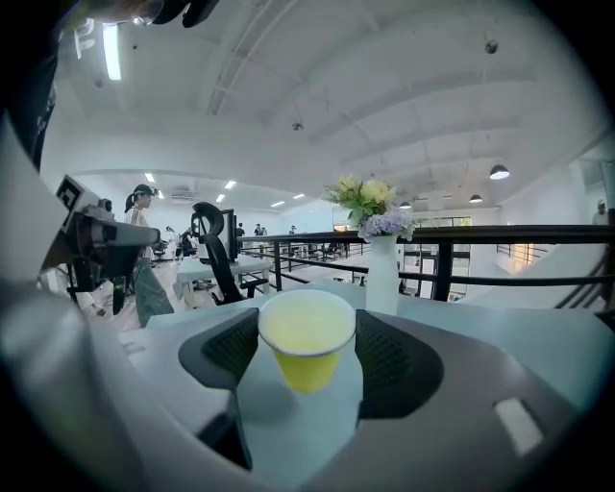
i need the depth for the point at column 292, row 188
about 3.51 metres
Let me know the depth of the vase seen at column 381, row 274.
about 0.37 metres
Identify the one closer to the camera: the point at column 342, row 292 or the yellow cup seen at column 305, row 344.
the yellow cup seen at column 305, row 344
I need to know if the point at column 175, row 195 is closer than 3 metres to the camera. Reply YES or NO.
NO
What depth does the camera see the point at column 230, row 128 at?
about 2.25 metres
hey which is further back, the point at column 410, row 171 or the point at column 203, row 293
the point at column 410, row 171
